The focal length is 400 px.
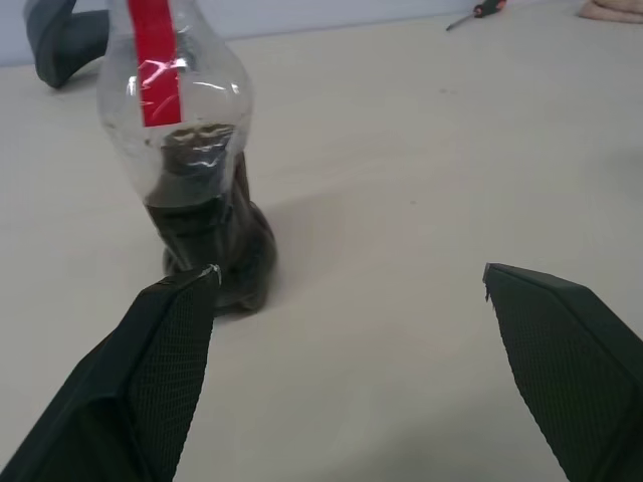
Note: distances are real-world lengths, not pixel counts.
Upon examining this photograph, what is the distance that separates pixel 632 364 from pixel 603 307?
0.043 feet

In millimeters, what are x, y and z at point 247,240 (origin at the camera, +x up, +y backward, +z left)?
(1, -185, 34)

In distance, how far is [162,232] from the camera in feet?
0.52

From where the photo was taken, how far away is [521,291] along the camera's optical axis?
0.09m

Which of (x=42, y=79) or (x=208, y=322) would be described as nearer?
(x=208, y=322)

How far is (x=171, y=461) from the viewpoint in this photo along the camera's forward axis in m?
0.07

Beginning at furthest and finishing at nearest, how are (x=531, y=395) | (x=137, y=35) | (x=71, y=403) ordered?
(x=137, y=35)
(x=531, y=395)
(x=71, y=403)

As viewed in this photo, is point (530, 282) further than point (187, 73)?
No

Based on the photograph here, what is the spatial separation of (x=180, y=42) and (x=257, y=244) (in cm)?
9.5

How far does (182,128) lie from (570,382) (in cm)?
12.8

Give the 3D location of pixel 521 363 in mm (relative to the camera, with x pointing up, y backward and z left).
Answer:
(-26, -85, -44)

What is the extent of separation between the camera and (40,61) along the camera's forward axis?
39.2 cm

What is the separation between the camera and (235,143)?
0.478 ft

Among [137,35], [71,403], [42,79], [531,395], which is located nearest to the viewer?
[71,403]

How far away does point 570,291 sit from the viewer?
0.07m

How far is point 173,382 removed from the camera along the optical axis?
0.07m

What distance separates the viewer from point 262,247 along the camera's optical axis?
196mm

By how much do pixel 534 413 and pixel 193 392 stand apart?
70 millimetres

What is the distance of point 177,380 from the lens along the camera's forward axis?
0.07m

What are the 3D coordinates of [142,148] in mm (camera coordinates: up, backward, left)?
(32, -134, 61)

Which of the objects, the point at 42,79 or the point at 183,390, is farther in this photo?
the point at 42,79

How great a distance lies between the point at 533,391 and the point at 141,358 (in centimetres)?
7.5
